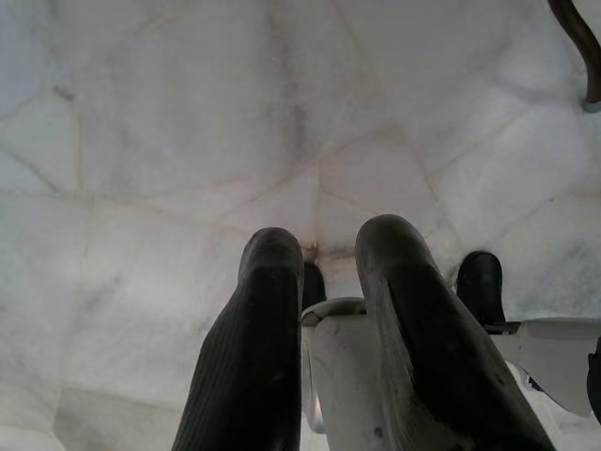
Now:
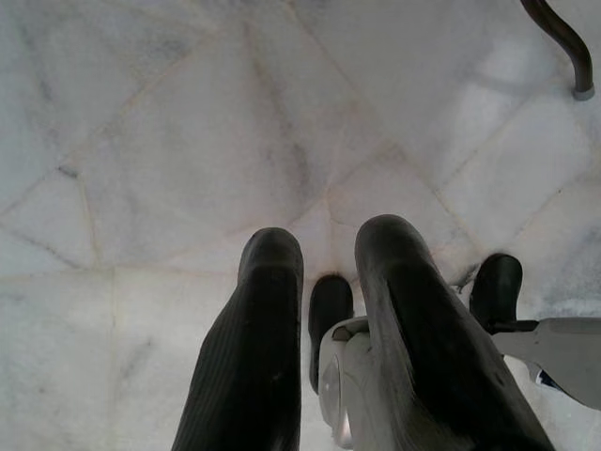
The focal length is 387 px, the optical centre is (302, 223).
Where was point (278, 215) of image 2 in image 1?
[267, 174]
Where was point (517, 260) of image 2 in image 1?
[498, 261]
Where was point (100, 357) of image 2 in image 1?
[66, 285]
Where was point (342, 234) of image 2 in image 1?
[328, 204]
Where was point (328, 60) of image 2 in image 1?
[344, 27]
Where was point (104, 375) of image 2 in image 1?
[67, 304]
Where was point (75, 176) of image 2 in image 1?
[71, 98]
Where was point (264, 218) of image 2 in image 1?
[253, 175]
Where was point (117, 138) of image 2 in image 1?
[120, 68]
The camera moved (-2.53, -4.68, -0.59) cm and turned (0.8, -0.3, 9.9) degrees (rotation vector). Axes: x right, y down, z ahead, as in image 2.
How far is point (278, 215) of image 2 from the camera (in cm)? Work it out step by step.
Same point in image 1: (267, 174)
Lens distortion: small
With the camera's turn undone = (267, 174) rotated by (-0.8, 0.3, -9.9) degrees = (262, 186)
Parallax in y = 186 - 215 = -29 px
Pixels from centre = 186 - 223 = -37 px
Depth = (focal length * move down - pixels from centre * move ahead) / parallax = (387 * (-4.68) - (-37) * (-0.59)) / (-29) = (-1811.16 - 21.83) / (-29) = -1832.99 / (-29) = 63.2 cm
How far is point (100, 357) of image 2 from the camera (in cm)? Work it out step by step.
Same point in image 1: (66, 285)
Lens distortion: small
With the camera's turn undone = (66, 285) rotated by (-0.8, 0.3, -9.9) degrees = (83, 330)
Parallax in y = 330 - 357 = -27 px
Pixels from centre = 330 - 223 = 107 px
Depth = (focal length * move down - pixels from centre * move ahead) / parallax = (387 * (-4.68) - 107 * (-0.59)) / (-27) = (-1811.16 - (-63.13)) / (-27) = -1748.03 / (-27) = 64.7 cm
